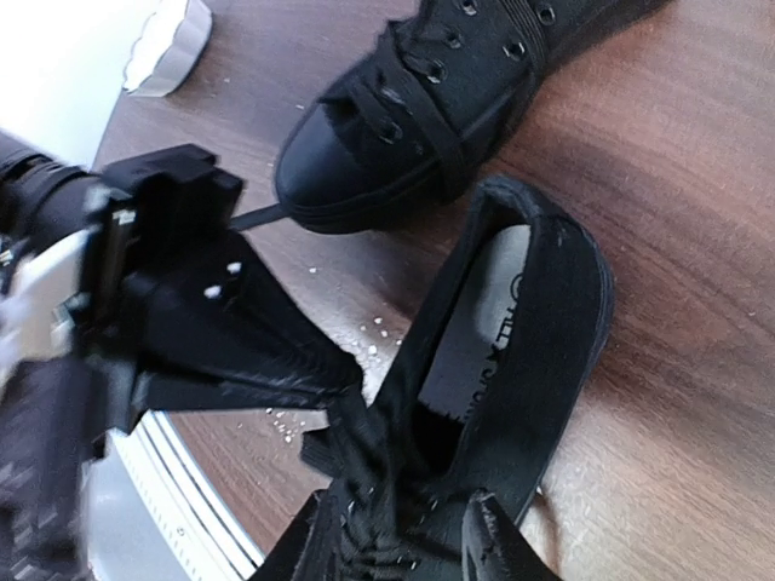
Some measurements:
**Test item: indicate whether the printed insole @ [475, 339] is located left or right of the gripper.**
Right

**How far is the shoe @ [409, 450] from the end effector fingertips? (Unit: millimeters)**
34 mm

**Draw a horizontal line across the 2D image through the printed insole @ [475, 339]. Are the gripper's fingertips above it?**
No

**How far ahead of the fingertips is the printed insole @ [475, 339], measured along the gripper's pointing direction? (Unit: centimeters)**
5.6 cm

